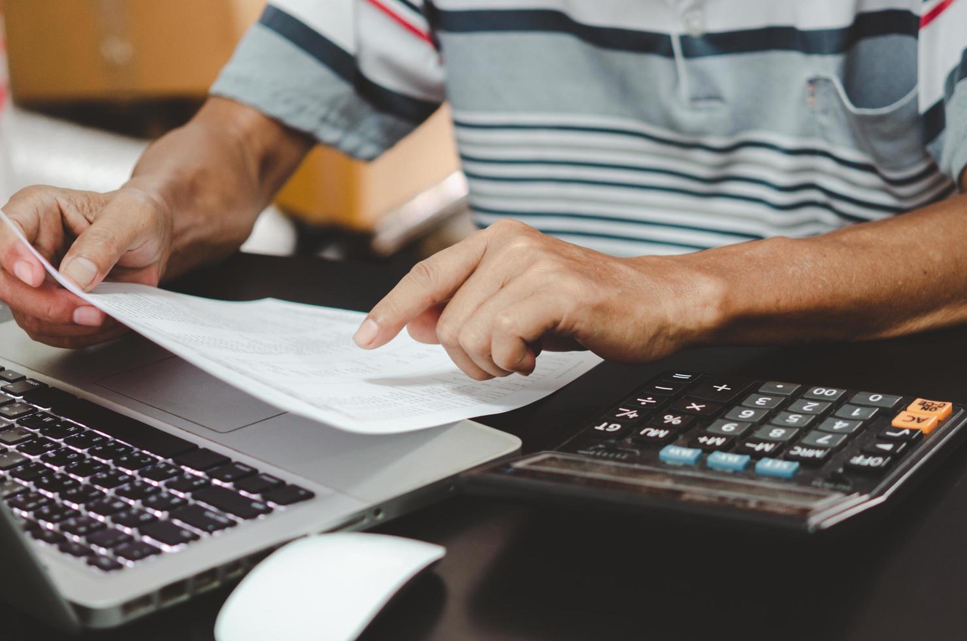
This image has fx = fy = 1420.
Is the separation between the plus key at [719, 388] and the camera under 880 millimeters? Yes.
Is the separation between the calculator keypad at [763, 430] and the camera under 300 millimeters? No.
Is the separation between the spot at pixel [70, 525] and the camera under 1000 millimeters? Yes.
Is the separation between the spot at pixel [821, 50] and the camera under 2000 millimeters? Yes.
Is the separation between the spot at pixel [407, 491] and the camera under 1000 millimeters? Yes.
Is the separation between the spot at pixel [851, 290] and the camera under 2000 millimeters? Yes.
